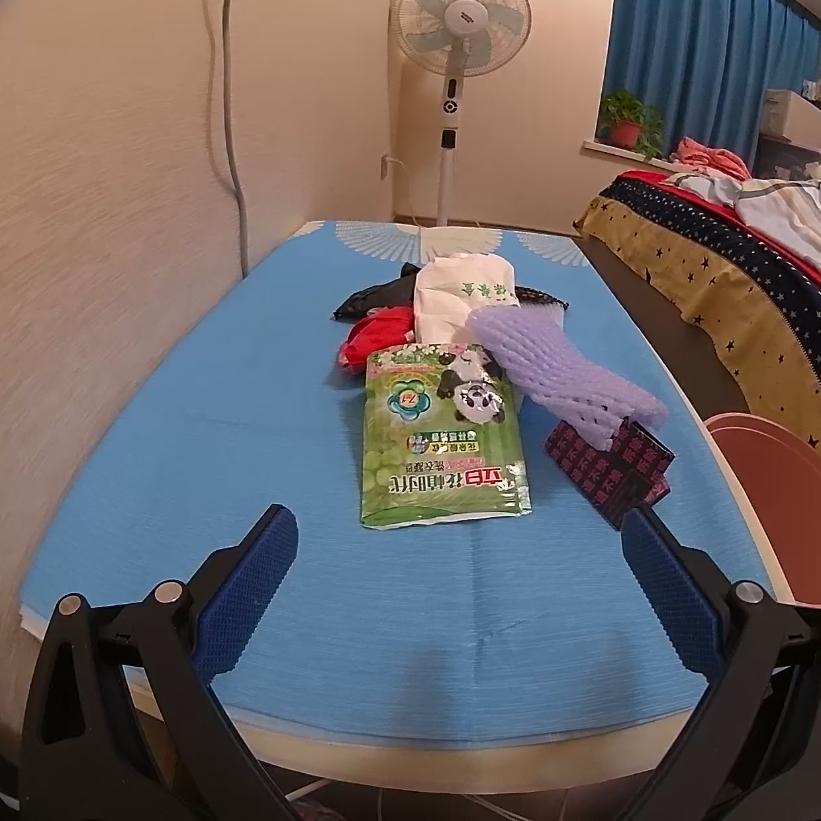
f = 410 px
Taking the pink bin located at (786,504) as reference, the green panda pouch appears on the left side in the photo.
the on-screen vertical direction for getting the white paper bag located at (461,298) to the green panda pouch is down
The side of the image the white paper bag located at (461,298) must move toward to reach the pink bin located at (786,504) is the right.
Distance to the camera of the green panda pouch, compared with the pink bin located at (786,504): closer.
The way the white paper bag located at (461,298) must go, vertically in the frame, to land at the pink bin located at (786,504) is down.
